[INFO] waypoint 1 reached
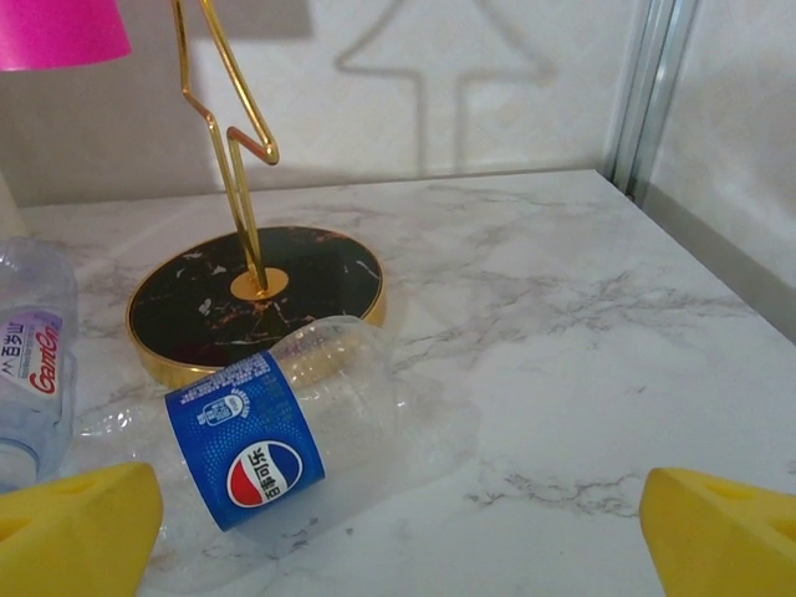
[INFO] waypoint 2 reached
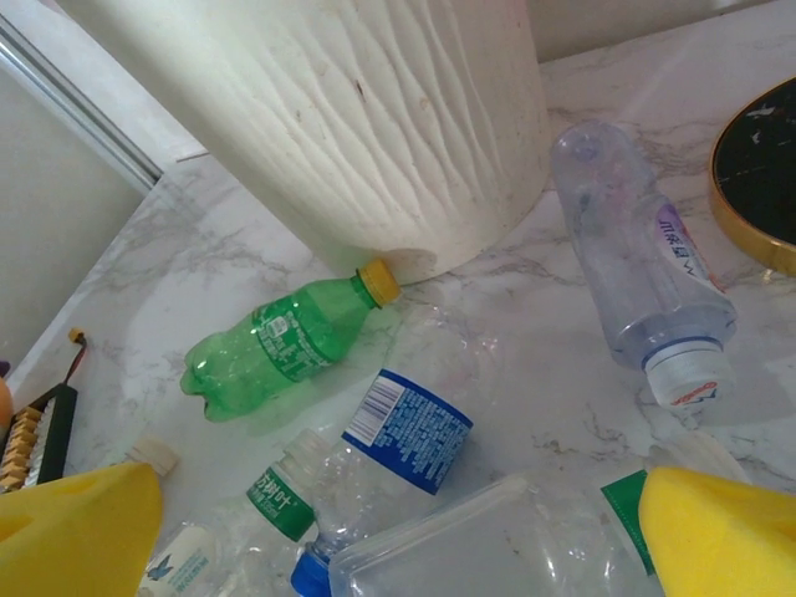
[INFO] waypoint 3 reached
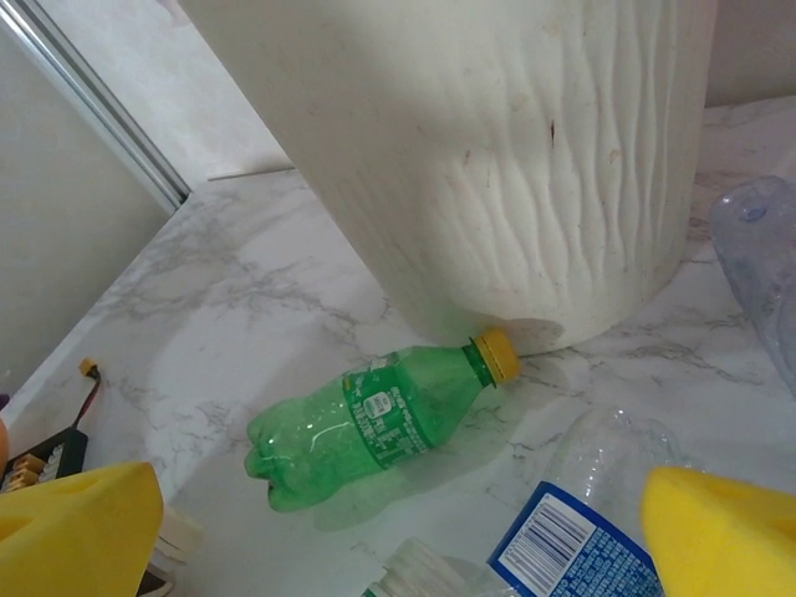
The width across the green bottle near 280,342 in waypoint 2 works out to six centimetres.
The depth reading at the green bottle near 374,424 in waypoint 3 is twenty-five centimetres.
